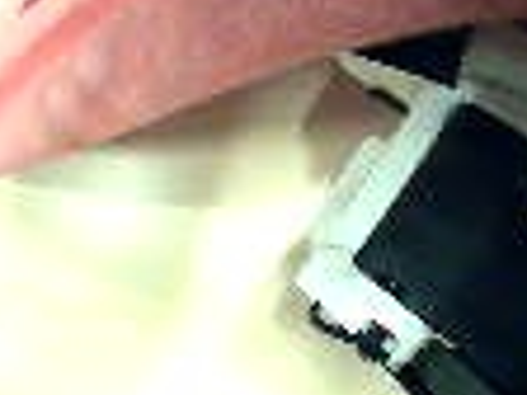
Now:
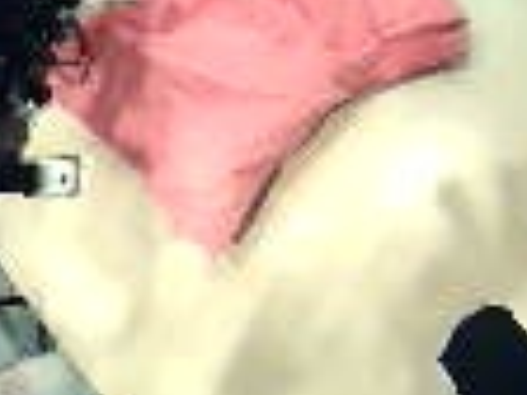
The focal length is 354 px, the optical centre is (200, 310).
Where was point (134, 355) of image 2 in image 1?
out of view
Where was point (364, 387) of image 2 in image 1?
out of view
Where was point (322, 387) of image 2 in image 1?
out of view
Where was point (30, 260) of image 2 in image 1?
out of view
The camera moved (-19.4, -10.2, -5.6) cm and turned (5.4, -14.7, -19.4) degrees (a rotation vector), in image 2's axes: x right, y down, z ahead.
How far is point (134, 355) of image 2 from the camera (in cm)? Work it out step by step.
Match in image 1: out of view, so can't triangulate
Depth ≈ 42.4 cm
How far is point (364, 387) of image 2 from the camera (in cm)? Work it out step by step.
Match in image 1: out of view, so can't triangulate
Depth ≈ 27.0 cm
